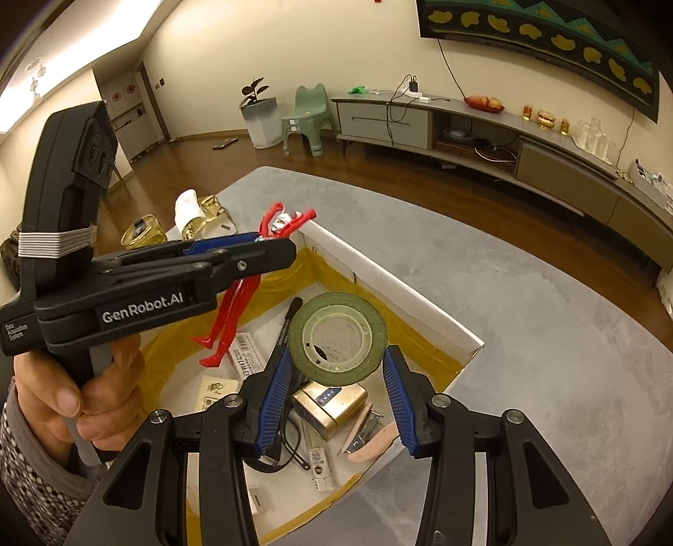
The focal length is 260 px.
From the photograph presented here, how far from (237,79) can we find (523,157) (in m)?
2.62

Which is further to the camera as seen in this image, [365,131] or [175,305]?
[365,131]

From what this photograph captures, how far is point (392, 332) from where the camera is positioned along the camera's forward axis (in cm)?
24.1

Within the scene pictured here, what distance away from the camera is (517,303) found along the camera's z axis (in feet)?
0.94

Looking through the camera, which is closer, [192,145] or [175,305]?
[175,305]

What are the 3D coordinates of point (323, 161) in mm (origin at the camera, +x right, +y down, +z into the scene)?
(-87, -847, 1639)

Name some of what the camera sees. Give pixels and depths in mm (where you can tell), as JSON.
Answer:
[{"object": "black pen", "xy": [289, 316]}, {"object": "gold can", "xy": [141, 229], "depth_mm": 362}, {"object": "gold case", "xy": [330, 403], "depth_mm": 201}, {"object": "green tape roll", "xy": [339, 338], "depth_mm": 126}]

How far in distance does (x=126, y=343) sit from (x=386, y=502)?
247mm

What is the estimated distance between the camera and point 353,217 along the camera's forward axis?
442 millimetres

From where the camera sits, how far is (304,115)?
59.82 inches

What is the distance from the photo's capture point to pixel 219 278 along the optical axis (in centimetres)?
10.2

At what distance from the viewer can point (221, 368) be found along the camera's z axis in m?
0.29

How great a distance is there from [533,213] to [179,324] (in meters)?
1.50

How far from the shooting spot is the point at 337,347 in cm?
12.5

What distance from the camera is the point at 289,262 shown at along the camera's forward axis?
15.1 cm

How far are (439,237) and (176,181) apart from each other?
2.59 meters

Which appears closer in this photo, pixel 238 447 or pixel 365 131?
pixel 238 447

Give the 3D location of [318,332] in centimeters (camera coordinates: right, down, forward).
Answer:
(-0.9, 2.4, 12.6)
